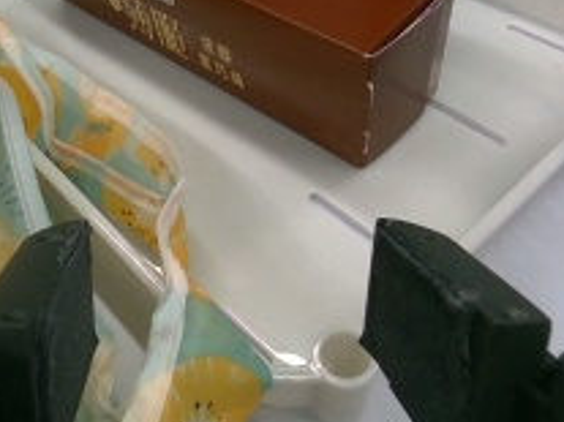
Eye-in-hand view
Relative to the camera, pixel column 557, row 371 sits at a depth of 7.6 centimeters.
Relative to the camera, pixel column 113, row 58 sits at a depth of 26.6 centimeters.
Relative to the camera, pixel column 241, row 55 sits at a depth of 22.1 centimeters.
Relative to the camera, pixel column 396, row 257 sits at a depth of 9.9 centimeters.
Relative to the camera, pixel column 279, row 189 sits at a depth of 22.0 centimeters.
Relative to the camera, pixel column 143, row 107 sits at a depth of 24.8 centimeters.
